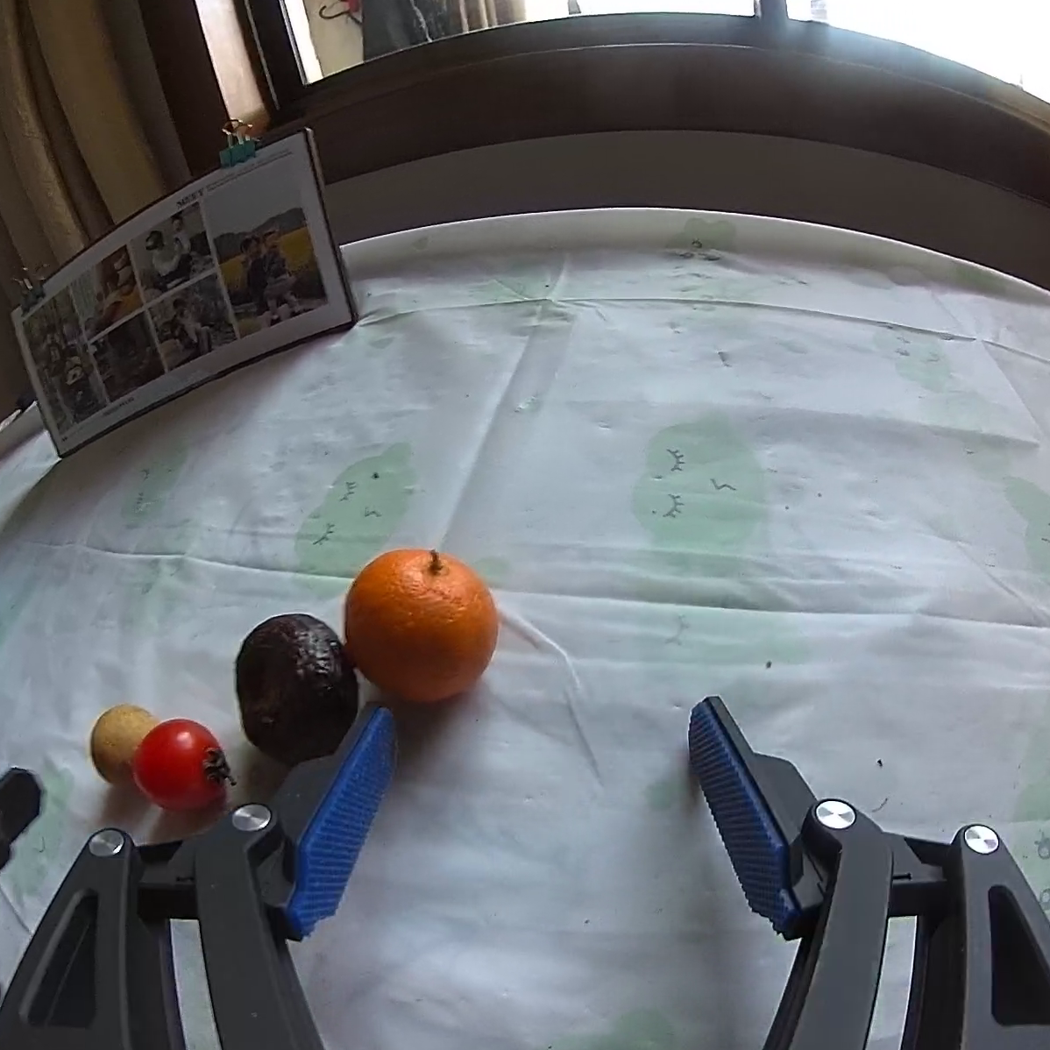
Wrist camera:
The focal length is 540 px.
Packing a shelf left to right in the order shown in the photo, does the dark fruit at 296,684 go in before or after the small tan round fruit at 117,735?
After
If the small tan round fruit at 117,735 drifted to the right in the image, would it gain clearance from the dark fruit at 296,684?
No
